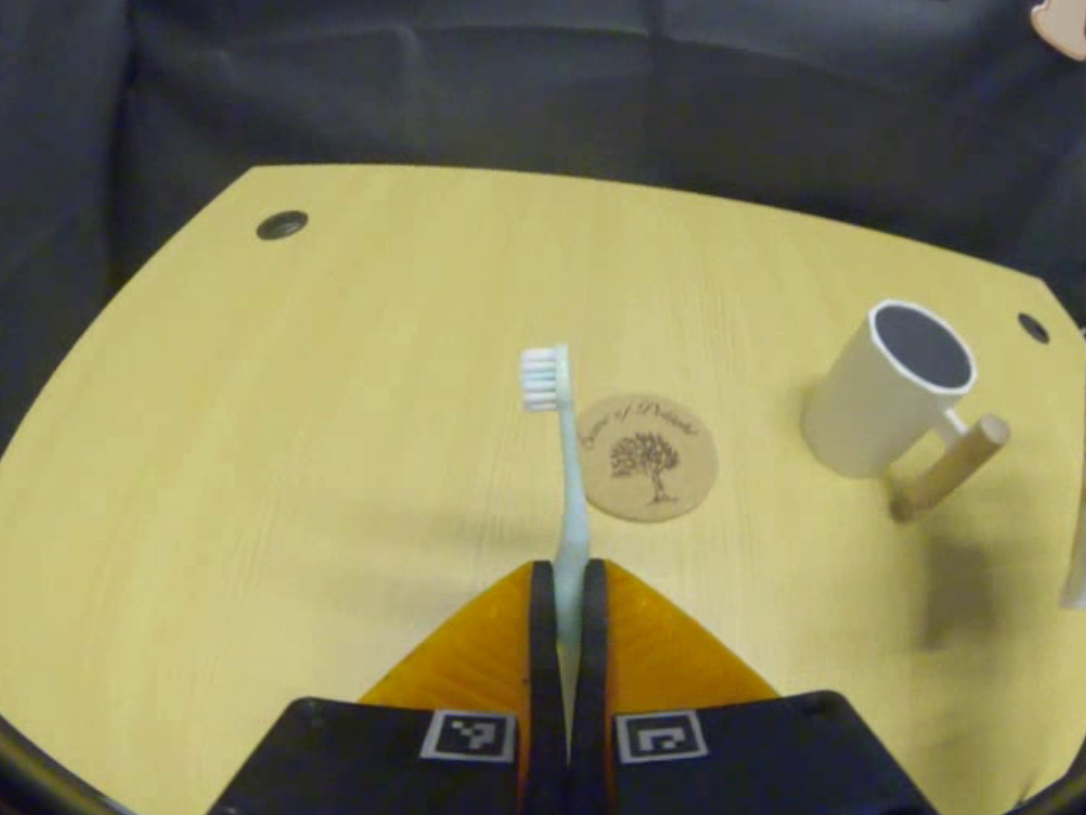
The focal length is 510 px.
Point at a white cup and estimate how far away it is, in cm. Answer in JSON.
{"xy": [900, 376], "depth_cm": 26.5}
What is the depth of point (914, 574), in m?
0.268
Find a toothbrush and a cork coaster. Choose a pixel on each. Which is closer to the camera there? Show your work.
Toothbrush: pixel (543, 360), depth ≈ 16.6 cm
Cork coaster: pixel (651, 462), depth ≈ 33.0 cm
Depths: 16.6 < 33.0
Closer: toothbrush
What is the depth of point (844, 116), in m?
0.553
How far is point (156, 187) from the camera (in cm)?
73.7
